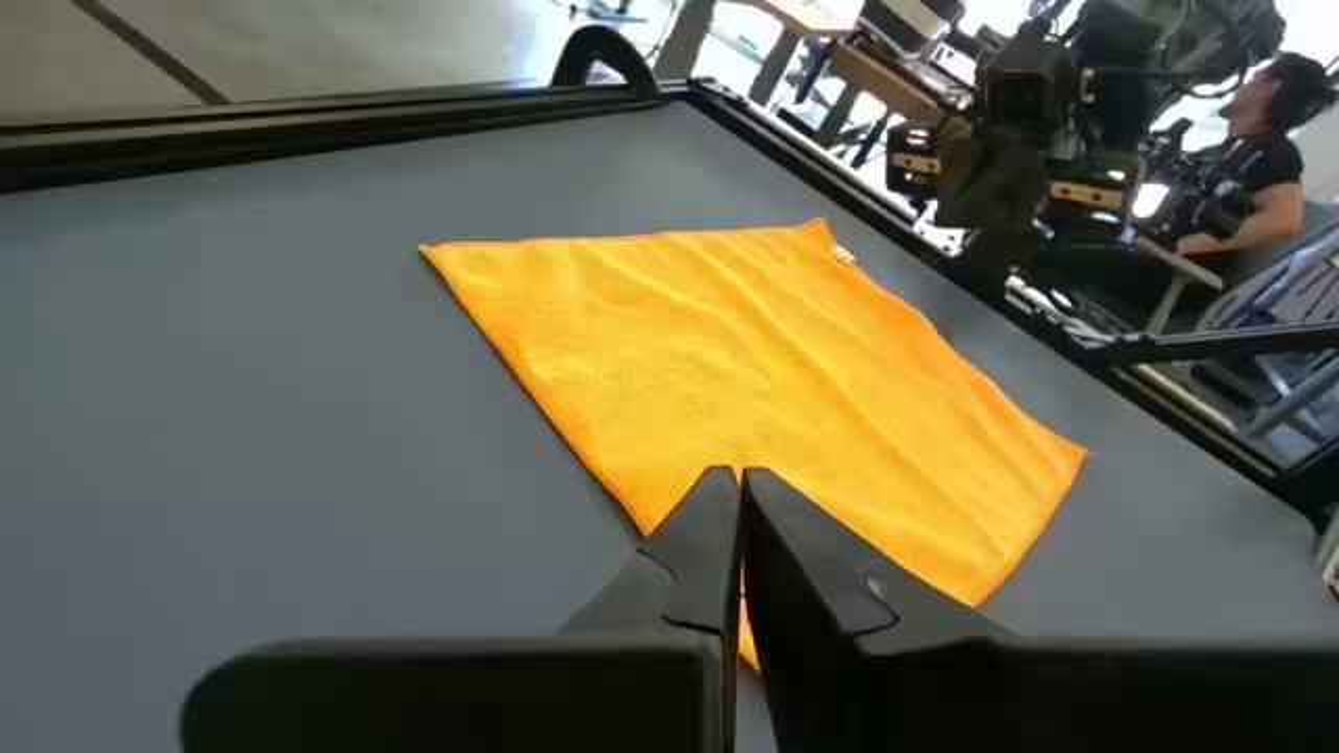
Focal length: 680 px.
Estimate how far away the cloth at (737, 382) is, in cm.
37.1
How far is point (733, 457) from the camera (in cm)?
32.2
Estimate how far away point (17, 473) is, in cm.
17.8
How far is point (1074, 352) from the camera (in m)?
0.715
